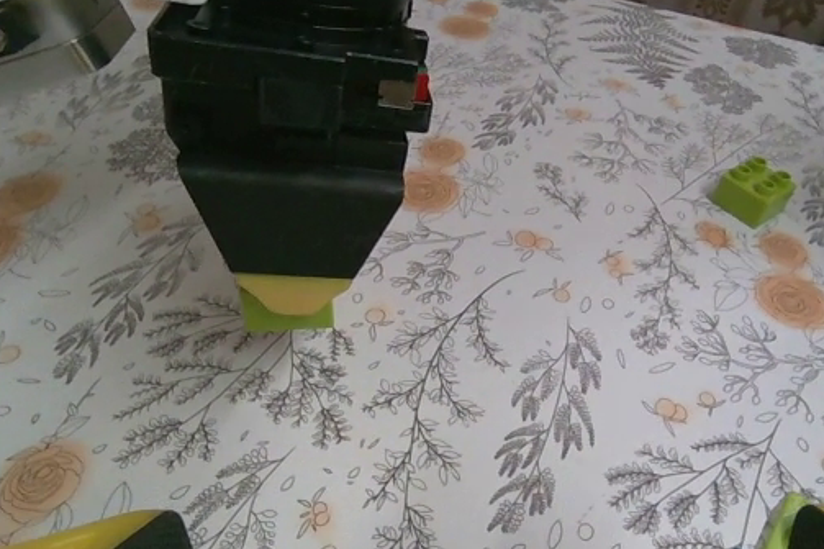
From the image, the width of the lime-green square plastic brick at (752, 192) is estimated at 1.5 inches.
